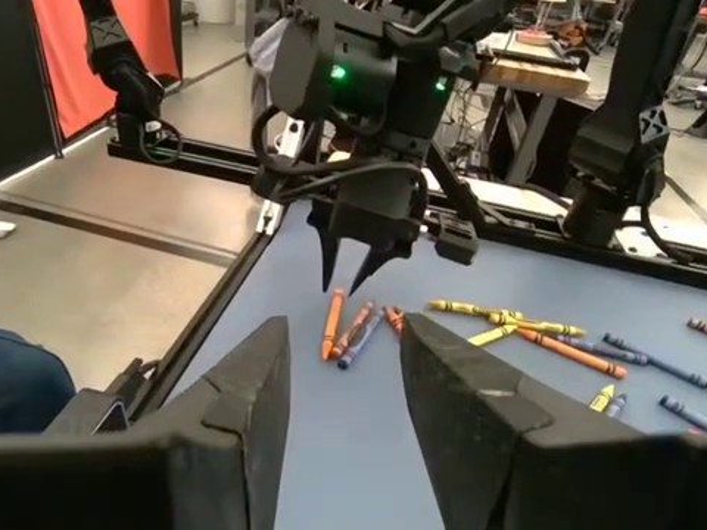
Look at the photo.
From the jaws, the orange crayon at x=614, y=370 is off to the right as seen in the photo.
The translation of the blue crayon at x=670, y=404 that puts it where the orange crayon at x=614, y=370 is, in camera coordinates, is 2.9 cm left, 2.2 cm up and 2.4 cm forward.
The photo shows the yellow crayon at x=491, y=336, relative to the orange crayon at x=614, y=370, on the left.
